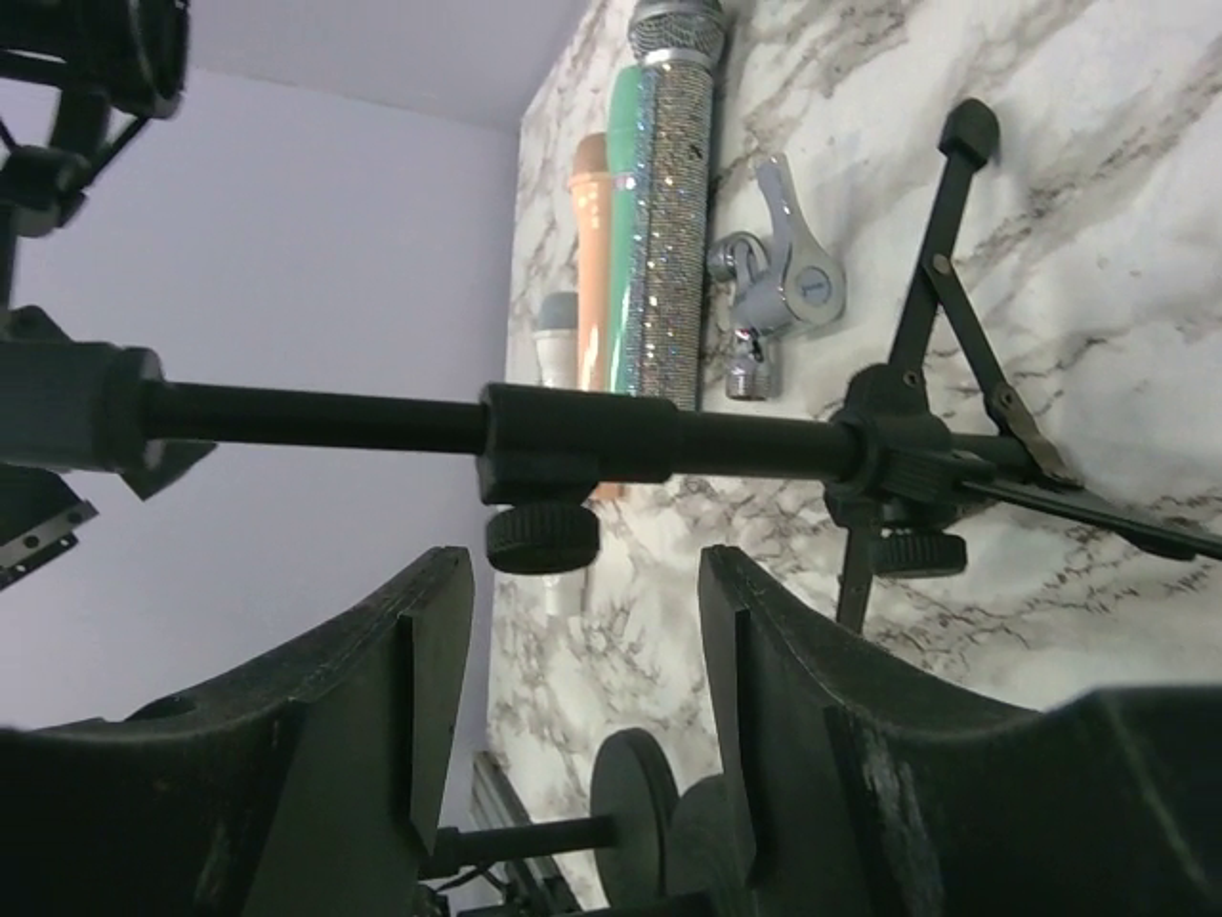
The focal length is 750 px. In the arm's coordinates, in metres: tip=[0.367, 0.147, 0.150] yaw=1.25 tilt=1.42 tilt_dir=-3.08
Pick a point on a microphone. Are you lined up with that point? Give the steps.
Microphone: pixel (676, 37)
Going straight down, the gripper lands at: (585, 561)
Gap right in the image ≈ -0.127 m (as if seen from straight overhead; perspective puts the point's pixel right of the landing spot)
Gap up in the image ≈ 0.291 m
Image right, in the arm's axes = (cos(yaw), sin(yaw)) = (cos(1.25), sin(1.25)) = (0.315, 0.949)
Image up, in the arm's axes = (-sin(yaw), cos(yaw)) = (-0.949, 0.315)
Move = gap right × image right + gap up × image up = -0.127 × (0.315, 0.949) + 0.291 × (-0.949, 0.315) = (-0.316, -0.029) m
New position = tip + move = (0.367, 0.147) + (-0.316, -0.029) = (0.051, 0.118) m
Distance to move = √((-0.316)² + (-0.029)²) = 0.317 m
Lined up (within 0.02 m)? 0.317 ≥ 0.02, so no
